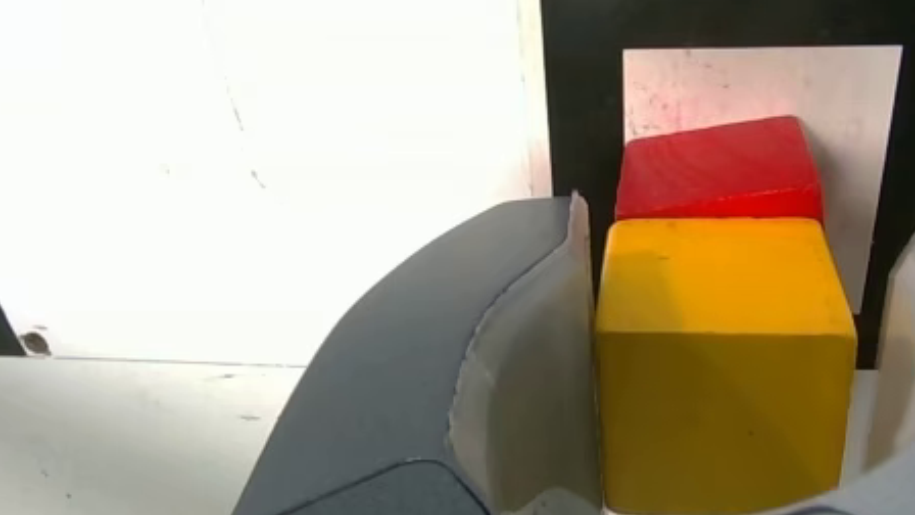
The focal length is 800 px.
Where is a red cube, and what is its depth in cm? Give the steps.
Position in the image: (717, 170)
Edge pixels: (622, 166), (818, 168)
Size in pixels = sqrt((818 - 622)^2 + (168 - 166)^2) = 196 px
Physical size ≈ 4.1 cm
Distance from the camera = focal length * physical size / size in pixels = 800 * 4.1 / 196 = 16.7 cm
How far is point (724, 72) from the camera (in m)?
0.181
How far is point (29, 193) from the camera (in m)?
0.215
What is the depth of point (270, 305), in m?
0.227
